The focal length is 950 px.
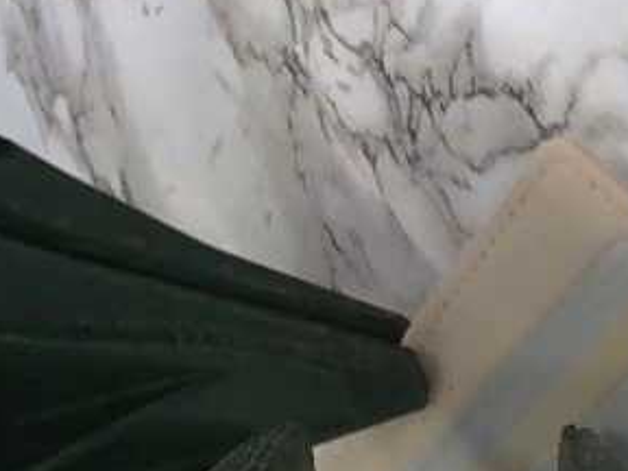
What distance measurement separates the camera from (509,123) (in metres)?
0.173

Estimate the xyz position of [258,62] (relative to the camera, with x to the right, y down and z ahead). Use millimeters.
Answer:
(-12, -42, 239)

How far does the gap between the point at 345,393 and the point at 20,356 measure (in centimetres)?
5.1

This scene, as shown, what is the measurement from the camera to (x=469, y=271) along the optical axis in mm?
170

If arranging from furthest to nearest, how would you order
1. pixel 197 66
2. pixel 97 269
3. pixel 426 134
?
pixel 197 66
pixel 426 134
pixel 97 269

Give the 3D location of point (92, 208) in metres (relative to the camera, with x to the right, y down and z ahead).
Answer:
(-0.034, -0.004, 0.156)

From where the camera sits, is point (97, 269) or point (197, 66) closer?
point (97, 269)

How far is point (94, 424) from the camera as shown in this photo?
6.14 inches

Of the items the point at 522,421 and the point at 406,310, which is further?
the point at 406,310

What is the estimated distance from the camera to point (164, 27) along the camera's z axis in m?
0.276

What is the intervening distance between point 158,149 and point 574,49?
5.91 inches

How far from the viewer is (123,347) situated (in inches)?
5.88

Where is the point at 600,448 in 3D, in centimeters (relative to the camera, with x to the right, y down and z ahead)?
(3.9, 2.9, 12.2)

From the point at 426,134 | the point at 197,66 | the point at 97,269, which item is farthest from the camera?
the point at 197,66

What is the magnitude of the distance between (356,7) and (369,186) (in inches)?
1.50

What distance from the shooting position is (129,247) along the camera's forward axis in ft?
0.505

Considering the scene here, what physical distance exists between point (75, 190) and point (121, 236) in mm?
11

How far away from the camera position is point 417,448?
178 millimetres

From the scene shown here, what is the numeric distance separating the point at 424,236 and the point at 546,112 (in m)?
0.039

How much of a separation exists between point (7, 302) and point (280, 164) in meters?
0.104

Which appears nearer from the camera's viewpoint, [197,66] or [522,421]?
[522,421]

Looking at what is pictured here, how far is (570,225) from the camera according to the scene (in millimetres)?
153

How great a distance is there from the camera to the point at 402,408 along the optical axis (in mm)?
166
